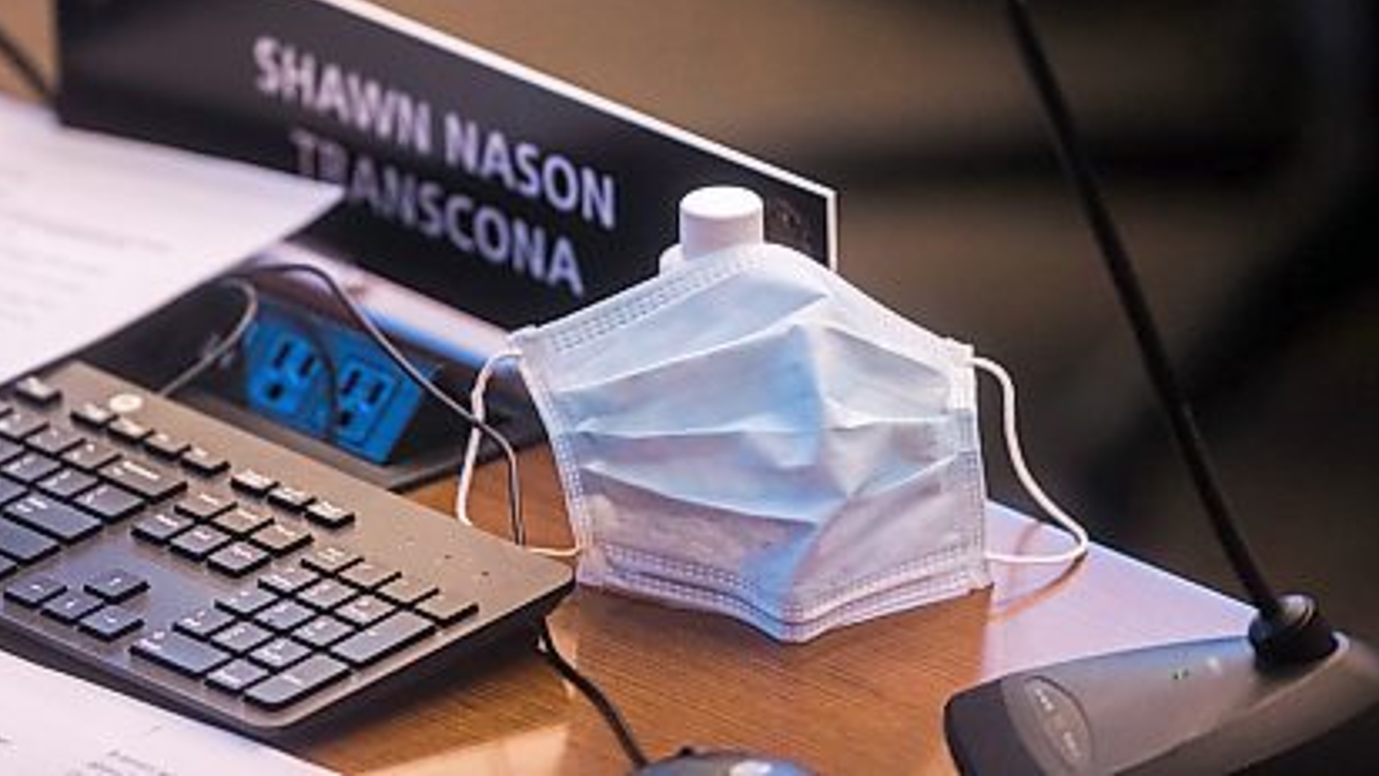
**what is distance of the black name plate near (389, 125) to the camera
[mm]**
1787 millimetres

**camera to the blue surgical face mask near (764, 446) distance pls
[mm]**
1558 millimetres

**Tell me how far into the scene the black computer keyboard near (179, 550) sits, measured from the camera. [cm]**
157.1 centimetres

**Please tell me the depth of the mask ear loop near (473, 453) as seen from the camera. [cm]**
167.2 centimetres

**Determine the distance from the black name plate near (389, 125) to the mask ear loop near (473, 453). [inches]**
6.7 inches

